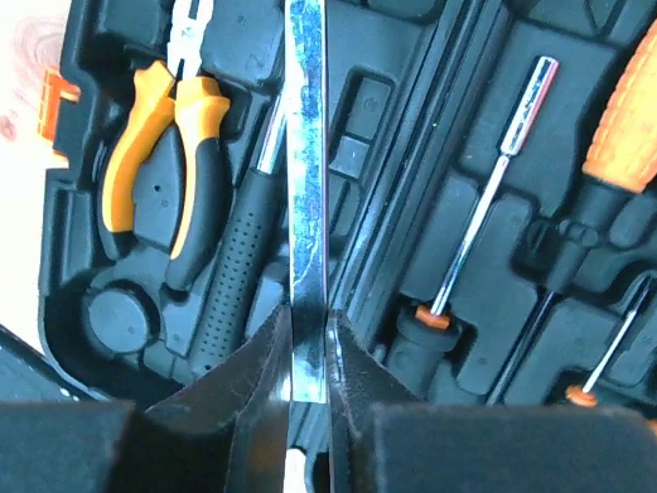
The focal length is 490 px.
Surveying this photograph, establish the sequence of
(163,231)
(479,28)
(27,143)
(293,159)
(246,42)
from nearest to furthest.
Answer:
(293,159) < (479,28) < (246,42) < (163,231) < (27,143)

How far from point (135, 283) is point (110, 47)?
0.11 metres

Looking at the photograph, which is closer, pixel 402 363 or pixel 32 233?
pixel 402 363

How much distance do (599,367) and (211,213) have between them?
166 mm

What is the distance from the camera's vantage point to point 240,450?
0.198ft

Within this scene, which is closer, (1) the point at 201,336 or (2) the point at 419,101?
(2) the point at 419,101

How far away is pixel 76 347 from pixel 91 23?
159 mm

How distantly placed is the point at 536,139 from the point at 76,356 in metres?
0.24

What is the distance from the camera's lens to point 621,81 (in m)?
0.16

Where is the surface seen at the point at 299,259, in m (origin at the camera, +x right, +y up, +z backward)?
(-0.008, -0.003, -0.134)

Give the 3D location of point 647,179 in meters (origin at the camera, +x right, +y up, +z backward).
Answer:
(0.103, 0.022, -0.157)

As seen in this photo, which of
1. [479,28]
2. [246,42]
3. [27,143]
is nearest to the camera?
[479,28]

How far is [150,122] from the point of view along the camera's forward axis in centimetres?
21.0

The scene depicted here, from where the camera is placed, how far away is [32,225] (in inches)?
10.84

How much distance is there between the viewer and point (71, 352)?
0.25 metres

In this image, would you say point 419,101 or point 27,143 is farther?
point 27,143

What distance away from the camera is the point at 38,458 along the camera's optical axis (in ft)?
0.10

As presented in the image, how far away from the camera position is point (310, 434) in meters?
0.21

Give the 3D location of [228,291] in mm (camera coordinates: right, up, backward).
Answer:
(-45, -21, -221)

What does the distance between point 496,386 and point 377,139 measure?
0.11 m

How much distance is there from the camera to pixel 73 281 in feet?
0.80

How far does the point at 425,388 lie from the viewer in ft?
0.64

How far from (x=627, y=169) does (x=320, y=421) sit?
0.499ft
